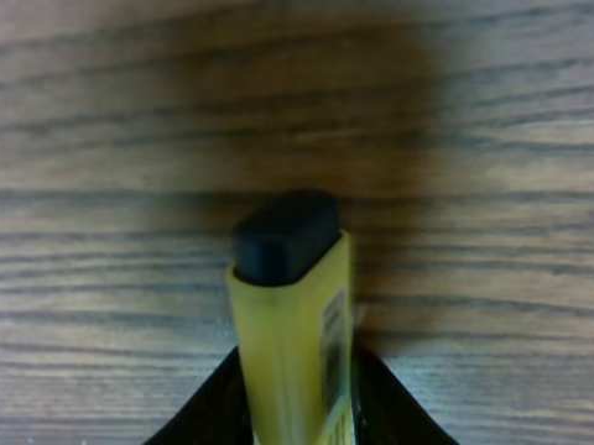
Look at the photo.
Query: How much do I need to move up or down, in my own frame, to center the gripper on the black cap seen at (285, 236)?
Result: 4.2 cm up
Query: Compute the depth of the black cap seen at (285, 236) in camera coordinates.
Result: 6.4 cm
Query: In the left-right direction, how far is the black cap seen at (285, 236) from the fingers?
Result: 0.3 cm left
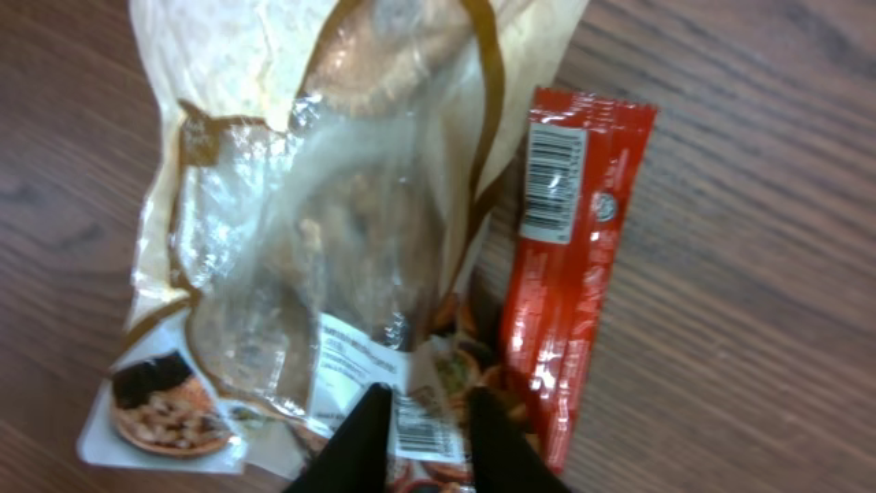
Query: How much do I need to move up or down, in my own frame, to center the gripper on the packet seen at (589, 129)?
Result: 4.9 cm up
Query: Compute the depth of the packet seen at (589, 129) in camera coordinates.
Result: 12.3 cm
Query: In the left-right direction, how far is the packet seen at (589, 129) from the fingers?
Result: 4.3 cm right
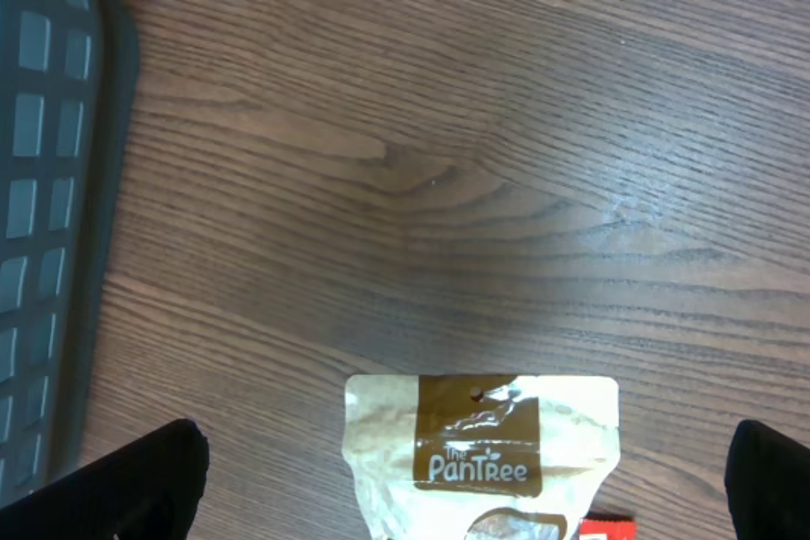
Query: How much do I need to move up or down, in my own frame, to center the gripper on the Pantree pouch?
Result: 13.5 cm down
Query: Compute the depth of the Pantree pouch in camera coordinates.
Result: 27.1 cm
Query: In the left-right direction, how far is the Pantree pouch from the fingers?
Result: 1.3 cm right
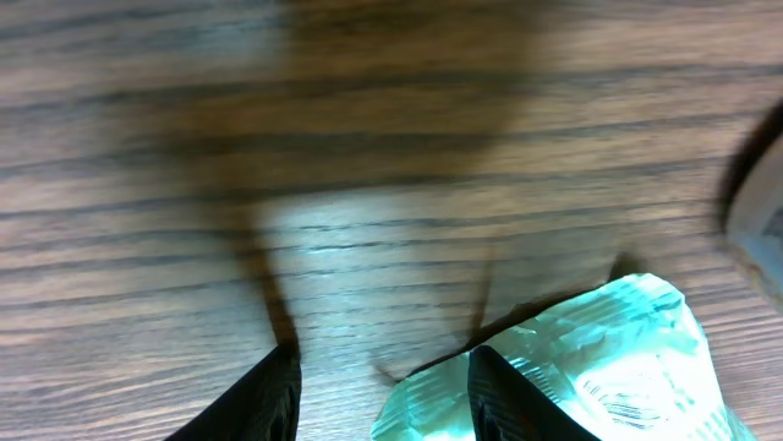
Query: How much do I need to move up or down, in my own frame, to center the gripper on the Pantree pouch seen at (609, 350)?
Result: 0.6 cm up
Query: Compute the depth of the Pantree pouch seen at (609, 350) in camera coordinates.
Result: 9.0 cm
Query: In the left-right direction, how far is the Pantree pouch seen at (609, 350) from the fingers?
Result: 5.1 cm right
